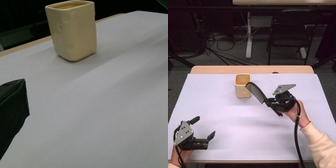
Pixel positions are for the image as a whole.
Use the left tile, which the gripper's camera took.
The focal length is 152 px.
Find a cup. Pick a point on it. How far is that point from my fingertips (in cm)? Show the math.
Where the fingertips would meet: at (104, 92), depth ≈ 11.2 cm
Cup: at (72, 29), depth ≈ 28.8 cm
Ahead = object depth − fingertip depth = 28.8 − 11.2 = 17.6 cm
Right of the fingertips ≈ -4.5 cm
Down from the fingertips ≈ -10.9 cm
Total distance = √(ahead² + right² + down²) = √(17.6² + (-4.5)² + (-10.9)²) = 21.2 cm
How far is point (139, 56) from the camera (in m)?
0.335
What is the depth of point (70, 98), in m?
0.237
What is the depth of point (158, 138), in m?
0.171
